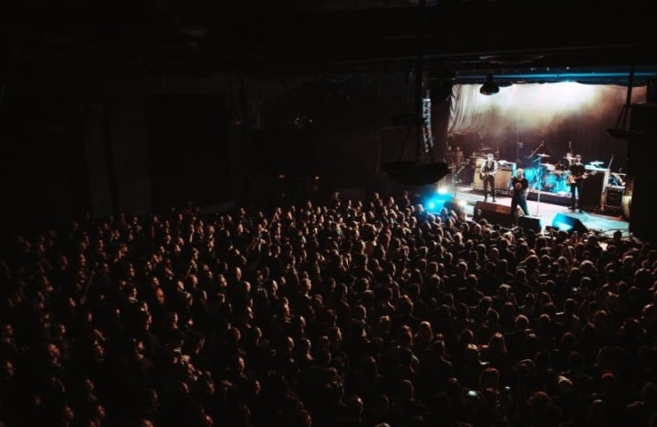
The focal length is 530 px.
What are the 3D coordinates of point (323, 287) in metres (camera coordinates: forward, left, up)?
(6.81, 0.07, -0.96)

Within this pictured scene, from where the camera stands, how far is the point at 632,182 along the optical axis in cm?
1250

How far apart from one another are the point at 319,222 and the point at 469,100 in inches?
442

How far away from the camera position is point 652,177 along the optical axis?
1151 centimetres

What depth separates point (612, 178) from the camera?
14738 millimetres

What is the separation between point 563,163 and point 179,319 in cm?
1404

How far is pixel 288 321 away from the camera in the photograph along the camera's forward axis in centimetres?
576

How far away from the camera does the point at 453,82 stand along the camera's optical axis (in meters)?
10.8

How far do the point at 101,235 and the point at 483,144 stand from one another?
14.3 metres

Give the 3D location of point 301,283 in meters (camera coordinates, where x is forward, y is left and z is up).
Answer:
(6.66, 0.34, -0.88)

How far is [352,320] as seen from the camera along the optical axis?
18.5 ft

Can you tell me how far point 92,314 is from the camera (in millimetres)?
6181

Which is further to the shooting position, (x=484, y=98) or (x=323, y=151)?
(x=484, y=98)

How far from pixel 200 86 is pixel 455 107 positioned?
9.40 m

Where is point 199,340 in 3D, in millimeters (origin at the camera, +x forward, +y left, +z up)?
(5454, 1332, -1313)

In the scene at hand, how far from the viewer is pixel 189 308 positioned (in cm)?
622

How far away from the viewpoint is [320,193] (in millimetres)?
14433

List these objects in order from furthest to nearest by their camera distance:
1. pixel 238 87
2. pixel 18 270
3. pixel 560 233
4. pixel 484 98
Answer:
pixel 484 98 > pixel 238 87 > pixel 560 233 > pixel 18 270

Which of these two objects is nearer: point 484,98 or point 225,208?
point 225,208

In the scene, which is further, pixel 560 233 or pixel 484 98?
pixel 484 98

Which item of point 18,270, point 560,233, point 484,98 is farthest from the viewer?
point 484,98

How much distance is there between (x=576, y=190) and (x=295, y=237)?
10304 mm

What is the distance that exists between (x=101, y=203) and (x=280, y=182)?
465cm
